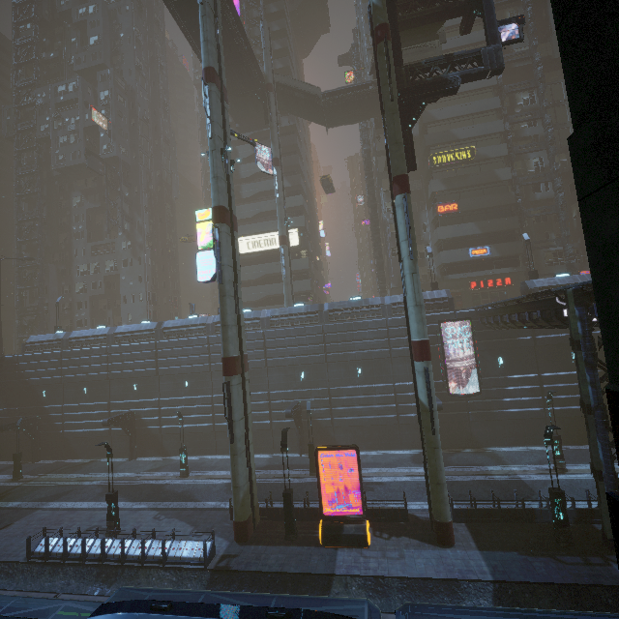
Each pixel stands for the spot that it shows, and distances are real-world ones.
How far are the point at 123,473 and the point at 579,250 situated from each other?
182ft

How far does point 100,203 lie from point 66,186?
26.5ft

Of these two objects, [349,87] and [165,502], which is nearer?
[165,502]

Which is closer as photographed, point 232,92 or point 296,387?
point 296,387

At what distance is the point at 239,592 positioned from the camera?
47.6 feet

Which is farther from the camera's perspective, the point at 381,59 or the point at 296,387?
the point at 296,387

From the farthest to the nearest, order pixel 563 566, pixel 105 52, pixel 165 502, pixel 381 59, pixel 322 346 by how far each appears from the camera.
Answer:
pixel 105 52, pixel 322 346, pixel 165 502, pixel 381 59, pixel 563 566

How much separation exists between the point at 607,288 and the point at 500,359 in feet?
92.6

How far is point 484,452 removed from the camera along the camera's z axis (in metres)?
25.8

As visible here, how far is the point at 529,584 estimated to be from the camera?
505 inches

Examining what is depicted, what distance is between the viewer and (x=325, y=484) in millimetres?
22891

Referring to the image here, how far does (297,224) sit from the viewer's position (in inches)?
1697

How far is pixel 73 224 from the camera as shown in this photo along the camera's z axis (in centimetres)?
5303

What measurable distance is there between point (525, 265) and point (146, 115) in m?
64.5

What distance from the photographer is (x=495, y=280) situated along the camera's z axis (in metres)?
38.7

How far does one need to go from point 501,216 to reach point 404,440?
93.4 ft

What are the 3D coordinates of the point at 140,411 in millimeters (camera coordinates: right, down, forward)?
(-17791, 10756, 32625)

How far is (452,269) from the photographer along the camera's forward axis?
1475 inches

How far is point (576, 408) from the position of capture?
25.5m

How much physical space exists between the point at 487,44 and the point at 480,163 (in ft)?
74.5

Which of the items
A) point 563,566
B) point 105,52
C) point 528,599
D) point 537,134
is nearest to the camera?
point 528,599

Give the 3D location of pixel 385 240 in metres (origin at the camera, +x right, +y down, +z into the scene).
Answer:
(10.12, -9.22, 41.25)

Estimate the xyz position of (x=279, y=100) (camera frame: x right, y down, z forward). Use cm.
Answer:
(-401, -2755, 4072)
